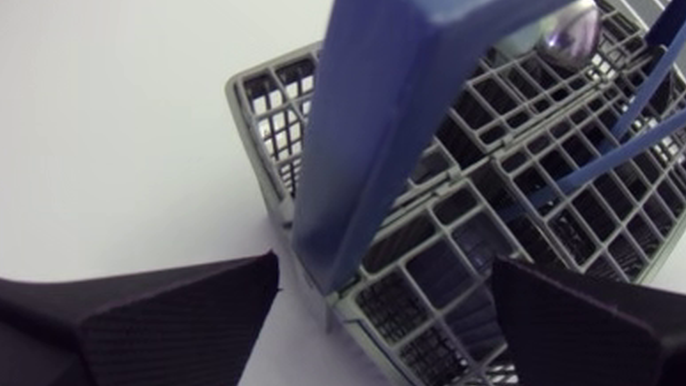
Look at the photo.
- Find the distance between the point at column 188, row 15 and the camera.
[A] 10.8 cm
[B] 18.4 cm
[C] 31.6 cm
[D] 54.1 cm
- [C] 31.6 cm
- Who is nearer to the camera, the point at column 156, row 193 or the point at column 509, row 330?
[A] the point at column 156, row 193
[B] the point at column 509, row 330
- [B] the point at column 509, row 330
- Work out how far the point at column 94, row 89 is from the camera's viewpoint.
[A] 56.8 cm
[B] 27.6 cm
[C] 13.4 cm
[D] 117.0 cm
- [B] 27.6 cm
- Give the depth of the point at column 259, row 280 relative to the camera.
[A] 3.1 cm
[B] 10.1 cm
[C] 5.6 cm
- [B] 10.1 cm
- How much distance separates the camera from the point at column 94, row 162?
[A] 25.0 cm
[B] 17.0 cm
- [A] 25.0 cm
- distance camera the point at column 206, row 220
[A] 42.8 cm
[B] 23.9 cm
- [B] 23.9 cm
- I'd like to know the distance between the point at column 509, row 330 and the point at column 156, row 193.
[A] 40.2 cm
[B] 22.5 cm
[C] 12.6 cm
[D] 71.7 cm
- [B] 22.5 cm
